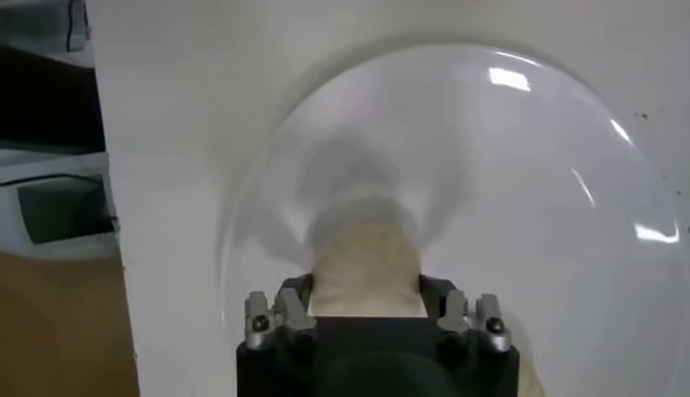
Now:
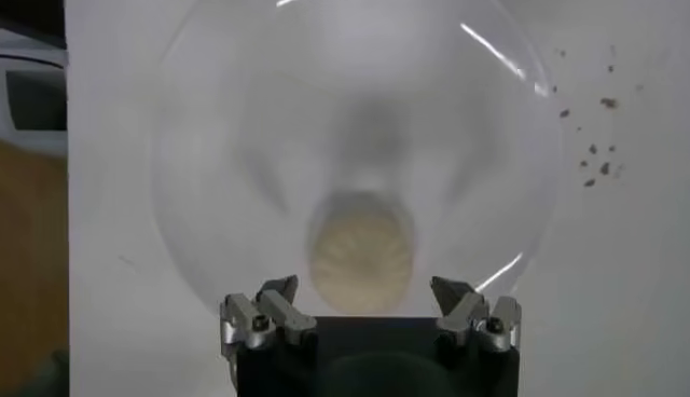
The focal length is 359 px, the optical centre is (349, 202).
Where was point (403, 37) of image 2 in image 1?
[477, 133]
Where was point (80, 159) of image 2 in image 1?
[148, 331]
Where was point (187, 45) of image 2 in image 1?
[253, 193]
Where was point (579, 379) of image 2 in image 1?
out of view
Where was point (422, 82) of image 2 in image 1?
[504, 177]
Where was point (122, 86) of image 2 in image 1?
[182, 242]
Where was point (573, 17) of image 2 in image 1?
[645, 76]
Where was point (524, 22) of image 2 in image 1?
[596, 90]
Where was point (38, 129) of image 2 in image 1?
[56, 239]
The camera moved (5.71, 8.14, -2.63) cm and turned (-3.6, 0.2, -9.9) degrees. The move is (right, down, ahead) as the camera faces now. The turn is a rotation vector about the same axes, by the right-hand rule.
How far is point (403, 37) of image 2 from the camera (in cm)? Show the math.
Match in image 1: (477, 133)
Lens distortion: small
Without the rotation = (477, 133) rotated by (3.6, -0.2, 9.9) degrees = (489, 133)
Shift in y = 133 - 37 = 96 px
Pixels from centre = 133 - 202 = -69 px
Depth = (focal length × move down - pixels from centre × move ahead) / shift = (359 × 8.14 - (-69) × (-2.63)) / 96 = (2922.26 - 181.47) / 96 = 2740.79 / 96 = 28.5 cm
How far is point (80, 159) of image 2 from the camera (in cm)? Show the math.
Match in image 1: (148, 331)
Lens distortion: small
Without the rotation = (148, 331) rotated by (3.6, -0.2, 9.9) degrees = (133, 271)
Shift in y = 271 - 159 = 112 px
Pixels from centre = 271 - 202 = 69 px
Depth = (focal length × move down - pixels from centre × move ahead) / shift = (359 × 8.14 - 69 × (-2.63)) / 112 = (2922.26 - (-181.47)) / 112 = 3103.73 / 112 = 27.7 cm
